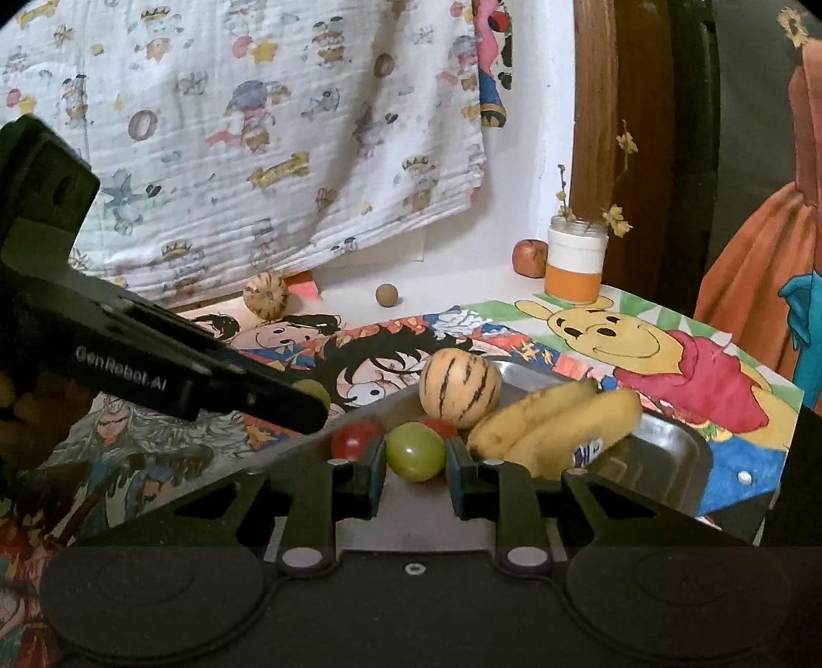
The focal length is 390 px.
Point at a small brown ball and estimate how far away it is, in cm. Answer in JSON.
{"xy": [386, 295], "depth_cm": 43.8}
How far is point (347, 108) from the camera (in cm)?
36.7
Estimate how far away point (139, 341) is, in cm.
10.1
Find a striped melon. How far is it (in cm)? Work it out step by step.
Location: (459, 387)
Endpoints: (419, 376), (497, 401)
Size in the image = √((497 − 419)² + (401 − 376)²) = 82 px
Physical size ≈ 5.0 cm
Depth = focal length × physical size / size in the image = 390 × 5.0 / 82 = 23.8 cm
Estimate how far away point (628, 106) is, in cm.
42.0
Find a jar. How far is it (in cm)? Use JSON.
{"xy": [575, 262], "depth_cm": 44.6}
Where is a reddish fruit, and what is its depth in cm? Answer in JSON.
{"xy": [529, 256], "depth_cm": 54.8}
